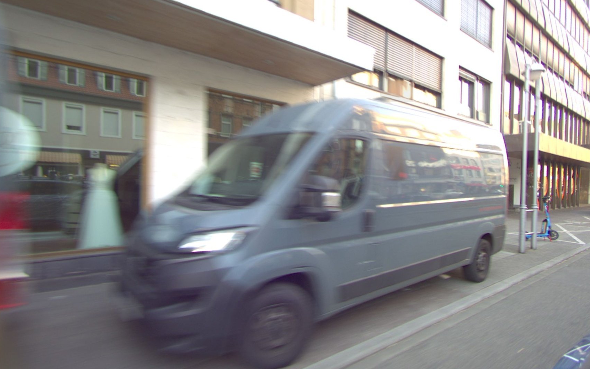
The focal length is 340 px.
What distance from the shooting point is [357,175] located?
12.0 ft

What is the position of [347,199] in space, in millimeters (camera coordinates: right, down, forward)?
(504, 141, 3254)

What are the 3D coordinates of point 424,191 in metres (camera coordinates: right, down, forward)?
(1.56, 0.08, 4.09)

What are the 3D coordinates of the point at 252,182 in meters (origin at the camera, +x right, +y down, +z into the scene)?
(-0.39, -0.02, 3.14)

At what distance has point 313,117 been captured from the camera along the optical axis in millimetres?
3417

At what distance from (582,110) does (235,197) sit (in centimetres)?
3033

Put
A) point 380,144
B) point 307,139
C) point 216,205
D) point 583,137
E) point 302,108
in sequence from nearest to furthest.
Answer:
1. point 216,205
2. point 307,139
3. point 380,144
4. point 302,108
5. point 583,137

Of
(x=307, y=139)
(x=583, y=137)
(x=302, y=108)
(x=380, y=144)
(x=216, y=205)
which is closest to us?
(x=216, y=205)

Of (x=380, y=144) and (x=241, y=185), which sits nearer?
(x=241, y=185)

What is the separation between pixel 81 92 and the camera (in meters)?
9.81

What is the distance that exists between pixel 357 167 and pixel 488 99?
1448cm

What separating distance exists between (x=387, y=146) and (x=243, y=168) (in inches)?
60.6

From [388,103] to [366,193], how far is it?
1082 mm

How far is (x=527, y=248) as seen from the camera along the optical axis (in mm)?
8068

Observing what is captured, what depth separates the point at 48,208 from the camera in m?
12.2

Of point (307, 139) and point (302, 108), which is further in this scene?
point (302, 108)

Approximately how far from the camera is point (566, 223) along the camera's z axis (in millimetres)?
13828

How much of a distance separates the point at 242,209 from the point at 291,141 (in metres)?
0.88

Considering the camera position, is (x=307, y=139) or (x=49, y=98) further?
(x=49, y=98)

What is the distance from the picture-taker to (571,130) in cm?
2325

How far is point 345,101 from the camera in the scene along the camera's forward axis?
344 centimetres

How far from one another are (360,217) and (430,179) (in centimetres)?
137

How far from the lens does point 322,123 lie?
10.7 feet
